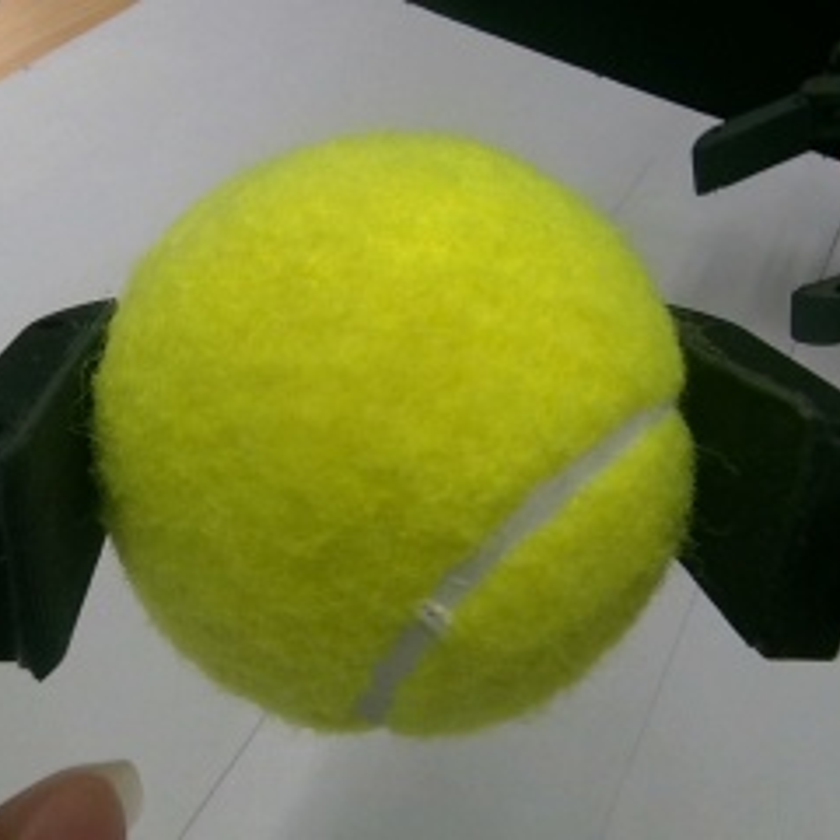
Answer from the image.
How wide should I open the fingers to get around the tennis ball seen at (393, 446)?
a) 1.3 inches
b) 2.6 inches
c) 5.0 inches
b)
